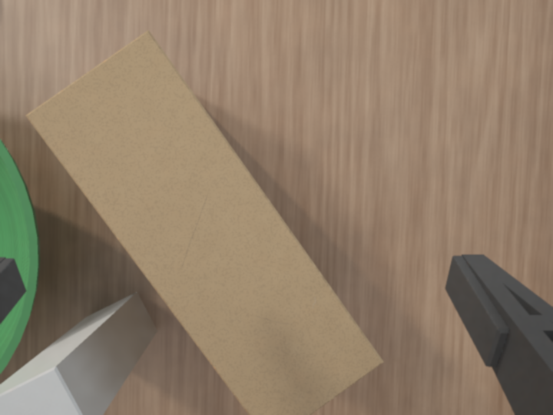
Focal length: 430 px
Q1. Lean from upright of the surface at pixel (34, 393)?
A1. 90°

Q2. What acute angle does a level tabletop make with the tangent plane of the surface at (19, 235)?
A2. 44°

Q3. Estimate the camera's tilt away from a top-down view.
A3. 4°

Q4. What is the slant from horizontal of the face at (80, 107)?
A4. 0°

